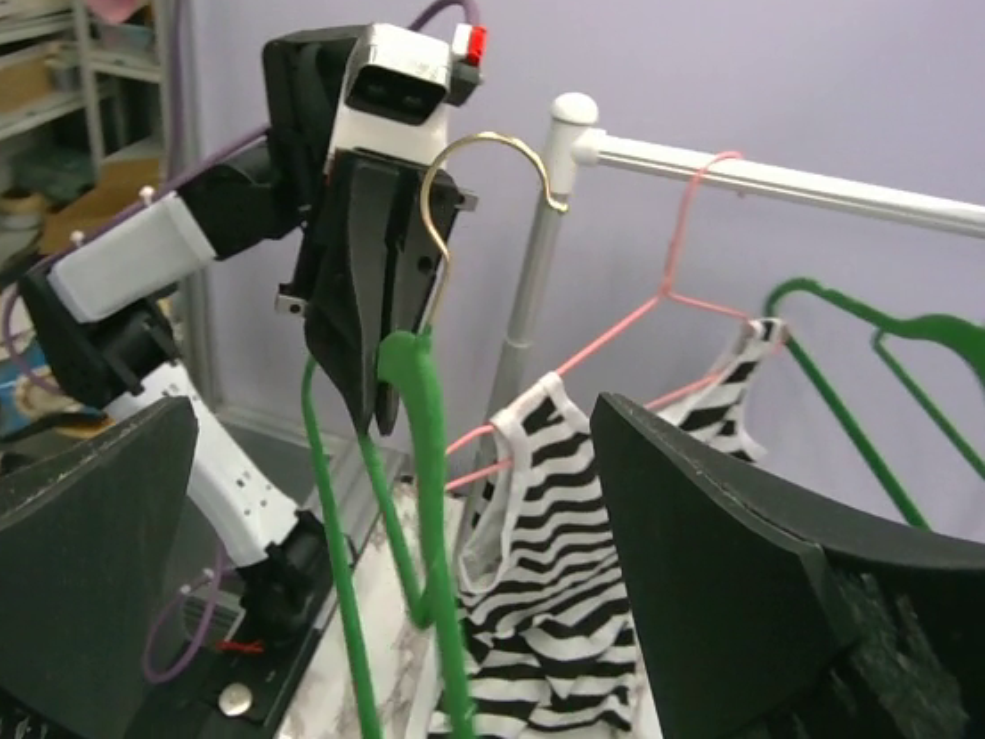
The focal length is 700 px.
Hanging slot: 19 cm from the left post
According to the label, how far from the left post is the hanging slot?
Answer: The hanging slot is 19 cm from the left post.
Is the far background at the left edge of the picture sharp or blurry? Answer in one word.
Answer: Blurry
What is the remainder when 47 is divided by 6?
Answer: The remainder is 5.
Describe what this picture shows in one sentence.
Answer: A black and white robot arm grips a green hanger beside a white rail where a black-and-white striped garment hangs on a pink hanger.
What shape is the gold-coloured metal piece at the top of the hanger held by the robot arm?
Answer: It is a curved hook, like a question mark.
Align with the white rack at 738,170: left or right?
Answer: right
